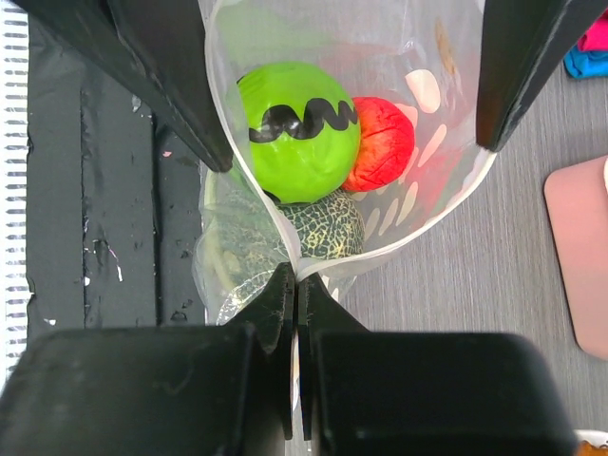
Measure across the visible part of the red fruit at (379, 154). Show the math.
Physical size ≈ 5.6 cm
Opposite edges: (375, 188), (386, 101)
Size in pixels = √((386 − 375)² + (188 − 101)²) = 88 px
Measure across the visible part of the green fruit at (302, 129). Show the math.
Physical size ≈ 7.4 cm
Opposite edges: (291, 62), (315, 200)
Size in pixels = √((315 − 291)² + (200 − 62)²) = 140 px
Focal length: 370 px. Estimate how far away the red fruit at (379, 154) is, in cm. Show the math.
Distance = focal length × physical size / size in pixels = 370 × 5.6 / 88 = 23.5 cm
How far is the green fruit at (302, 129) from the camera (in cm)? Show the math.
Distance = focal length × physical size / size in pixels = 370 × 7.4 / 140 = 19.6 cm
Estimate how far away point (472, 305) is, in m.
0.403
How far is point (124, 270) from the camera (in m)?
0.332
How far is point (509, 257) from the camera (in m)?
0.416
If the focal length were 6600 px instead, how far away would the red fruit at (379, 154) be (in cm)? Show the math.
Distance = focal length × physical size / size in pixels = 6600 × 5.6 / 88 = 420.0 cm
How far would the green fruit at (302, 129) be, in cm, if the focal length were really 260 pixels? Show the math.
Distance = focal length × physical size / size in pixels = 260 × 7.4 / 140 = 13.7 cm
